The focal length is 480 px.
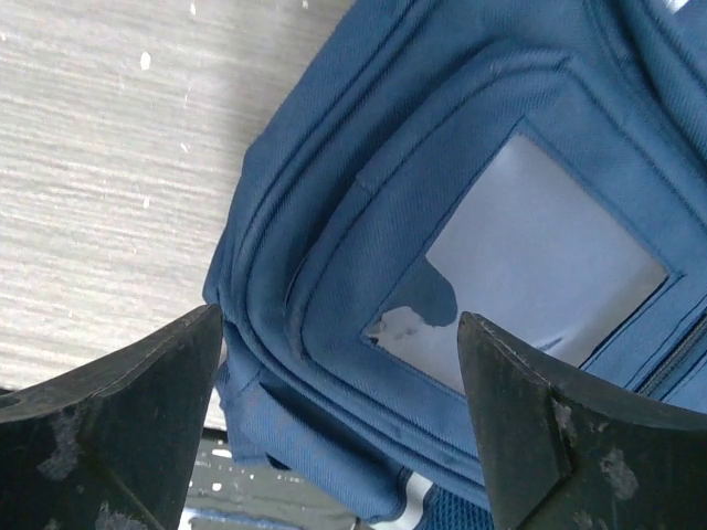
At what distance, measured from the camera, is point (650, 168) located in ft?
0.495

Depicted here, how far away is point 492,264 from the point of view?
16.9 cm

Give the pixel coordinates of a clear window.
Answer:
[538, 266]

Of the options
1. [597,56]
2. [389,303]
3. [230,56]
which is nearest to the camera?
[597,56]

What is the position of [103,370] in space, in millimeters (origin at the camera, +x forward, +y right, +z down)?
(92, -49, 21)

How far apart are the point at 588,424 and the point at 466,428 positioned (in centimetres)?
12.0

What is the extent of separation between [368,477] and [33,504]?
163 mm

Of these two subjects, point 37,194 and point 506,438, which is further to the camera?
point 37,194

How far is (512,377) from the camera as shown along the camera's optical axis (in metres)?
0.101

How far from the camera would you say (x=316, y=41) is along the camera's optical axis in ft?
0.645

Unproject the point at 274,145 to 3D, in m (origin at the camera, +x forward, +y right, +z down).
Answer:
(0.150, -0.025, -0.038)

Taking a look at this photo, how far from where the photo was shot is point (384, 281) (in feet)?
0.541

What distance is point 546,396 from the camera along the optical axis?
0.275 feet

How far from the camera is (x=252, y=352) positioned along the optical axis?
181mm

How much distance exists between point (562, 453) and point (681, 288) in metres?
0.129

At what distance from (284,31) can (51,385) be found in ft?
0.534

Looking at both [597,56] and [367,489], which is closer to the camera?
[597,56]

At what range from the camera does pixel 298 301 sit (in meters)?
0.168
